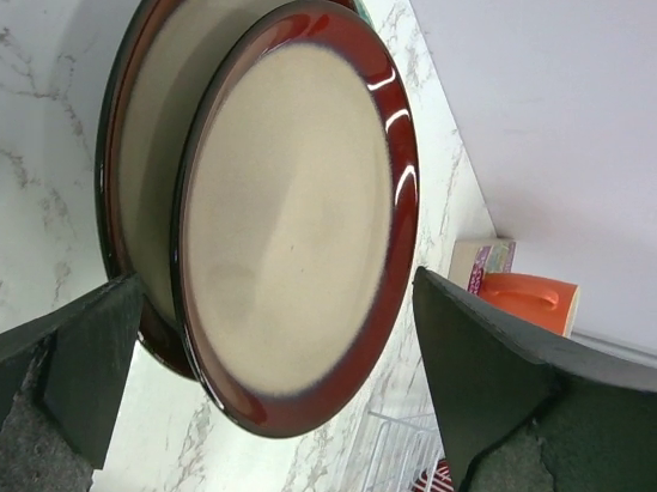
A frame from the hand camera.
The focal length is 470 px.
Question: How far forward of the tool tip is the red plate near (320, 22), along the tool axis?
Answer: Approximately 0.117 m

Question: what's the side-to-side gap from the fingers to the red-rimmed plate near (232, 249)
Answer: Left: 0.018 m

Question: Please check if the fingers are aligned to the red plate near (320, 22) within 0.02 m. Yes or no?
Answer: No

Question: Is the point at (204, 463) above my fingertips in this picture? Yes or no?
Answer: No

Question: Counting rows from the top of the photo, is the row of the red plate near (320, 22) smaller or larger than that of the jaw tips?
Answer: Smaller

